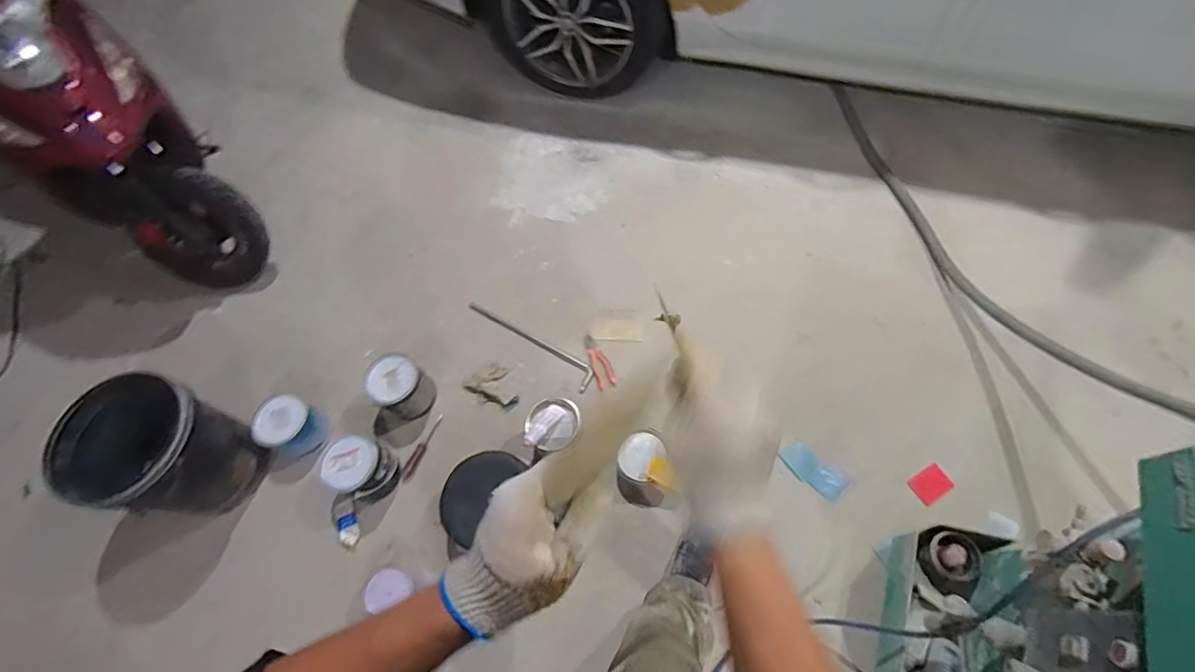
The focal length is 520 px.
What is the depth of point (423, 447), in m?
1.532
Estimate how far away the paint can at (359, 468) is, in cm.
144.9
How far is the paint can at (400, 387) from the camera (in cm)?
154.4
